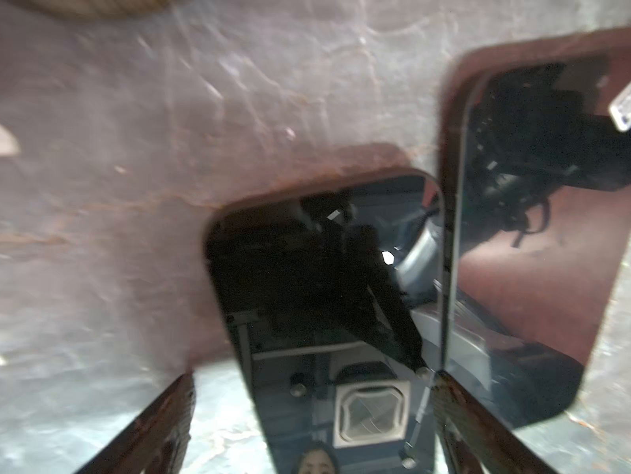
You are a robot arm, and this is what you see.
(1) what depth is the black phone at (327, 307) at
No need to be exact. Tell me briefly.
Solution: 87 mm or so.
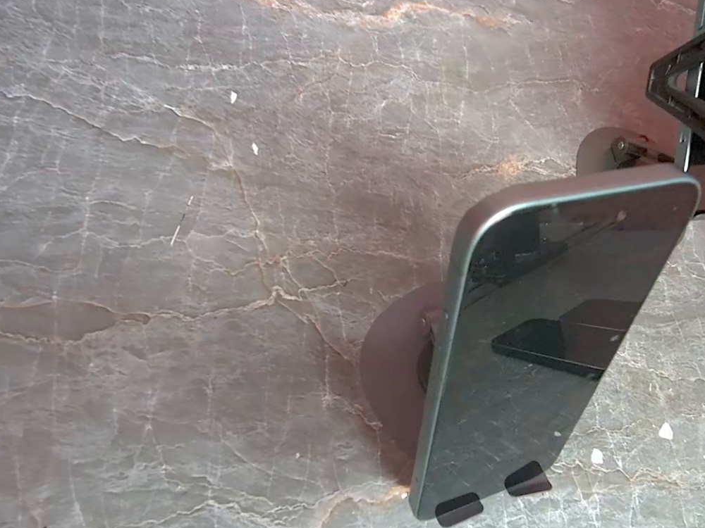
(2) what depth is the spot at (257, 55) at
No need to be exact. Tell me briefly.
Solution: 281 mm or so.
